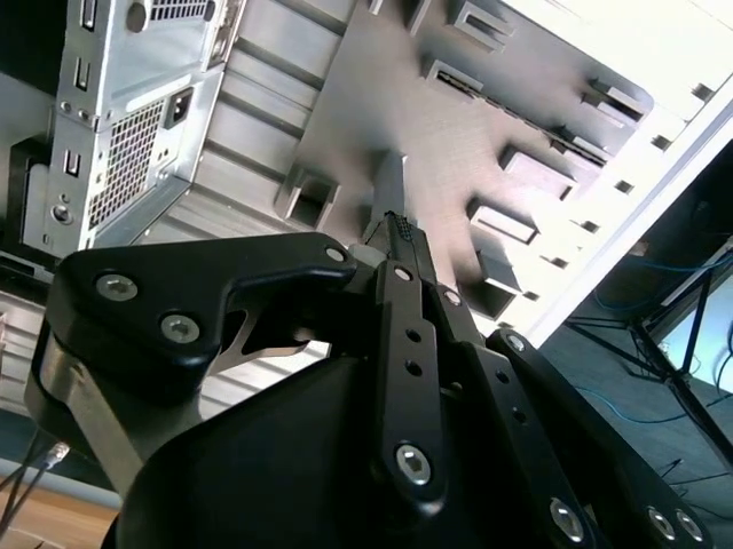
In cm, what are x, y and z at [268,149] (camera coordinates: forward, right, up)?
(35.3, -7.5, 9.5)

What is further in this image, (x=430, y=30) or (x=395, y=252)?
(x=430, y=30)

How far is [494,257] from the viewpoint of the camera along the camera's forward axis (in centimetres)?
38.6

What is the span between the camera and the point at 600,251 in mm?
388

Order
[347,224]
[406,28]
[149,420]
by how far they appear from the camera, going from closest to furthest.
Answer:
[149,420] → [406,28] → [347,224]

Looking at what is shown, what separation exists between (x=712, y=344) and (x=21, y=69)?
65.13 inches

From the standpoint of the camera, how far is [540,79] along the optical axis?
0.312 metres

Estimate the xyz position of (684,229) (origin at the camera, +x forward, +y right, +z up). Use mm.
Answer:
(1217, 865, 113)

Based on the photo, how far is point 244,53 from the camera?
31.7 centimetres

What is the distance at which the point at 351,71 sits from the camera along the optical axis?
0.314m

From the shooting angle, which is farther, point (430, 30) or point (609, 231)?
point (609, 231)

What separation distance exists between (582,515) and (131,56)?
20.7 centimetres

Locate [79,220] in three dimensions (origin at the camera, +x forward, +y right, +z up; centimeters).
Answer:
(19.8, -12.6, 2.2)

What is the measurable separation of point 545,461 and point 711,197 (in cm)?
140.4

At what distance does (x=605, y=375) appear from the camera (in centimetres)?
156.1

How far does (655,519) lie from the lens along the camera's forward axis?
0.078m

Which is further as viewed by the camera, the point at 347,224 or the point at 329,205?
the point at 347,224

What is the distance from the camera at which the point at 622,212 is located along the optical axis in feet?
1.207

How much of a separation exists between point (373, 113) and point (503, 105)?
91mm

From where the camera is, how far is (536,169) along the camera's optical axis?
1.093 feet

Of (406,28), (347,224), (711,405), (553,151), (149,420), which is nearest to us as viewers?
(149,420)

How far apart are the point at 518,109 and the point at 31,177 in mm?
294

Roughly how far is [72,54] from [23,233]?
0.090 metres
